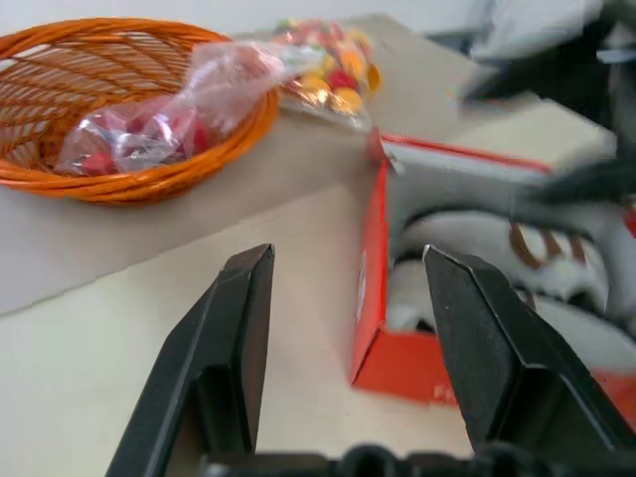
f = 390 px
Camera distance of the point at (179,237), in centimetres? 32.1
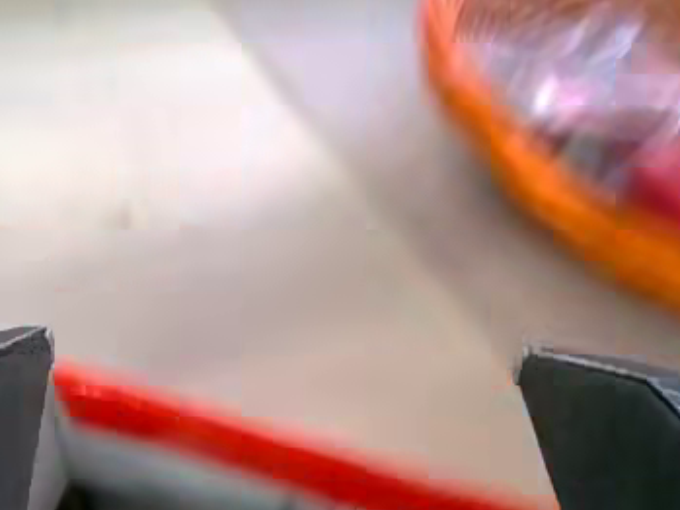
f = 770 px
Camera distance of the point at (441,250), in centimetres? 32.3
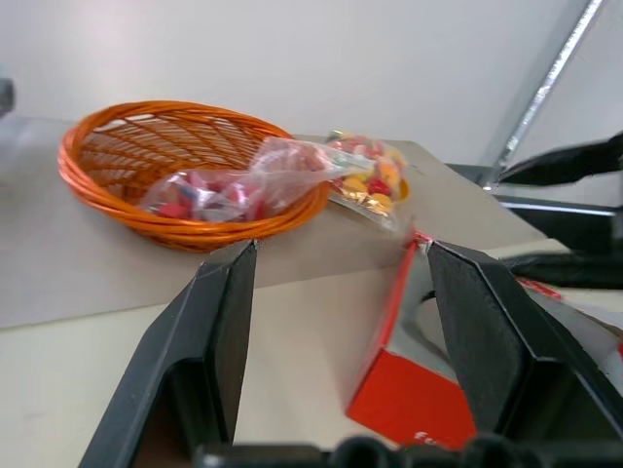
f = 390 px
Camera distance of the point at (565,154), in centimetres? 24.0
